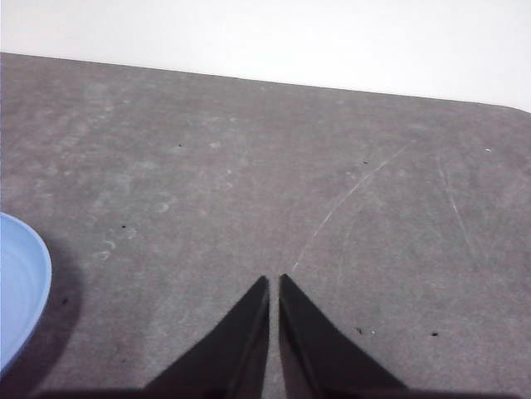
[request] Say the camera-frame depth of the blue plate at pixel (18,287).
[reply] 252 mm
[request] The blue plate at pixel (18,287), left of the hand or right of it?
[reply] Left
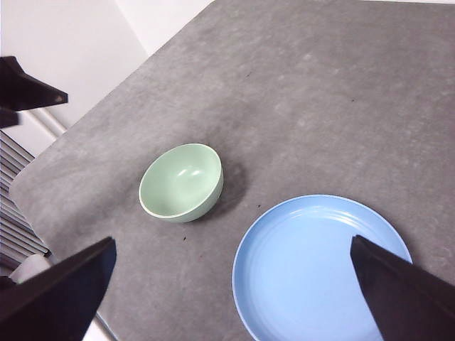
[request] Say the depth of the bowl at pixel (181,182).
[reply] 558 mm
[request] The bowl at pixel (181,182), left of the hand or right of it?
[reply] Left
